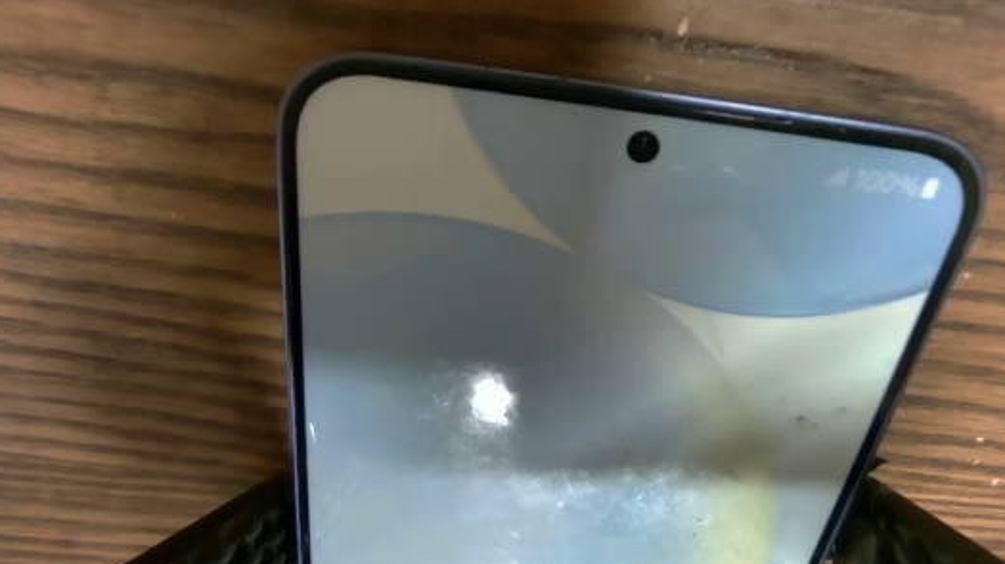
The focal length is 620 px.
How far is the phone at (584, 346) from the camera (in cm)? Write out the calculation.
True span ≈ 7.6 cm
Opposite edges: (288, 346), (917, 346)
Span in pixels = 917 − 288 = 629 px
Distance from the camera = focal length × true span / span in pixels = 620 × 7.6 / 629 = 7.5 cm
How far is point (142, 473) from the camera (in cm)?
9.3
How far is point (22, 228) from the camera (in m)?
0.077
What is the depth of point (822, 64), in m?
0.068
